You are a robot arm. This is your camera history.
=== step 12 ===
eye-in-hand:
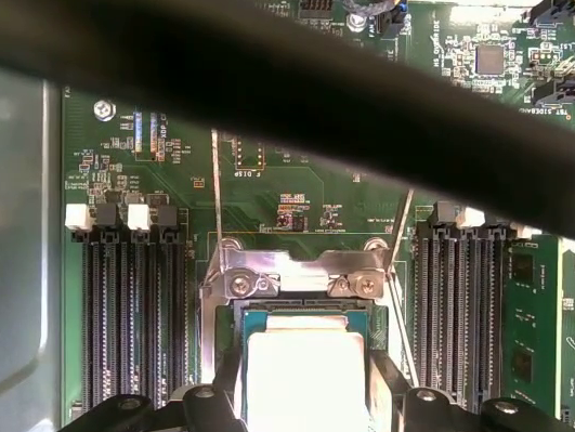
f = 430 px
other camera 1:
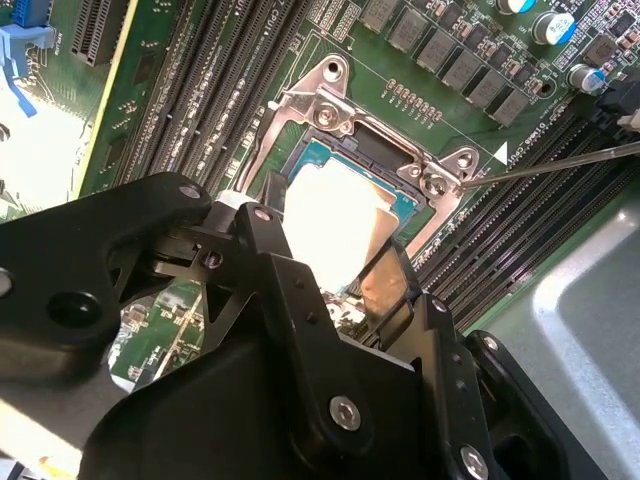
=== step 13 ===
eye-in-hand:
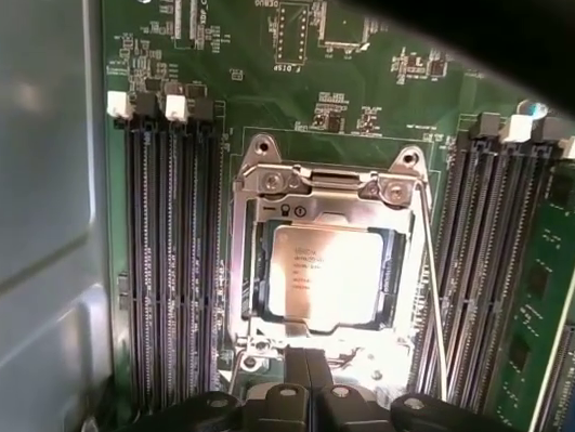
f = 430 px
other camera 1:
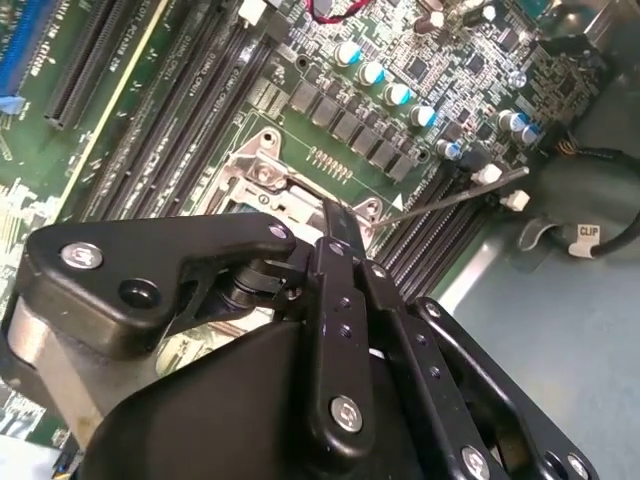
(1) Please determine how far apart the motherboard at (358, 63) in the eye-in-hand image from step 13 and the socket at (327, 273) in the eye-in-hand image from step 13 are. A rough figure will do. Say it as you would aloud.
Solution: eight centimetres
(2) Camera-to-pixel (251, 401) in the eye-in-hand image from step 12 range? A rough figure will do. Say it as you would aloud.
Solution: fifteen centimetres
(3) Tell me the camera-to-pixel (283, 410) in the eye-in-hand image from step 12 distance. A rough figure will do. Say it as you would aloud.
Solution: fifteen centimetres
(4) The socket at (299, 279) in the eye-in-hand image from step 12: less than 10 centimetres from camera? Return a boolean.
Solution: false
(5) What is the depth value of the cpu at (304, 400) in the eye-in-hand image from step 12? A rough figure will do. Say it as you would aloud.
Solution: fifteen centimetres
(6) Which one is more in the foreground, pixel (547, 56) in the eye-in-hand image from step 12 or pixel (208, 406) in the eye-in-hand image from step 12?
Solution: pixel (208, 406) in the eye-in-hand image from step 12
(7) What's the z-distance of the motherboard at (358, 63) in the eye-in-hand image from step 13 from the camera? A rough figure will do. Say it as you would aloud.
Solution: sixteen centimetres
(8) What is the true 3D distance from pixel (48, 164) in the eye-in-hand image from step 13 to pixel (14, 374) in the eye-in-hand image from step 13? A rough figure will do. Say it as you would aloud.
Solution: seven centimetres
